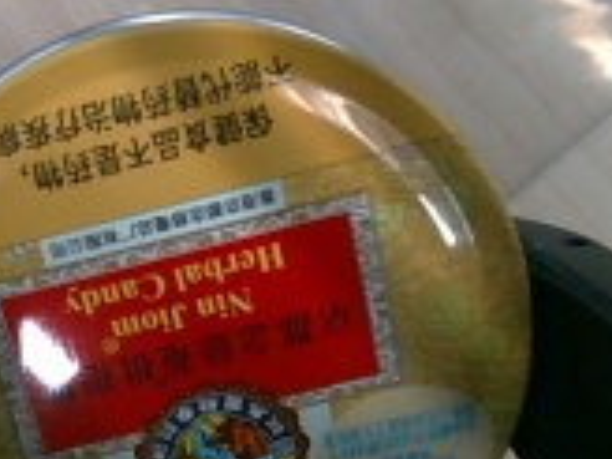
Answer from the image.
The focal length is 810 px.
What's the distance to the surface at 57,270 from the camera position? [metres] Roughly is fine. 0.07 metres
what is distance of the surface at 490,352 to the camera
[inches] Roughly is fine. 3 inches
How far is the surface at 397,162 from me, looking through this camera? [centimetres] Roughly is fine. 8 centimetres
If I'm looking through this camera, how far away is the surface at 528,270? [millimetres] 91 millimetres
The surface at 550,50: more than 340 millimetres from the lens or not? no
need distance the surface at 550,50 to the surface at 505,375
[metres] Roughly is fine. 0.09 metres
